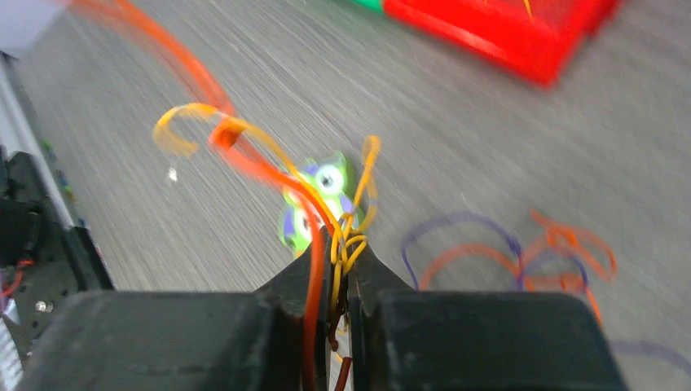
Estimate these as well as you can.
> Which of these two is further from the camera: pixel 394,151, pixel 192,255? Answer in JSON.
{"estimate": "pixel 192,255"}
> If you measured straight from pixel 394,151 to pixel 218,76 with a ruler, what would you get (m)? No need to be exact. Answer in JSON.
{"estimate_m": 0.18}
> Compare the depth of pixel 107,34 and pixel 218,76; which is closer to the camera? Answer in JSON.
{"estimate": "pixel 218,76"}
> which is deeper pixel 512,90 or pixel 126,104
Answer in JSON.
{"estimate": "pixel 126,104"}
> What's the z-distance of pixel 253,150 from the camera (m)? No need to be exact. Answer in JSON.
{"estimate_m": 0.28}
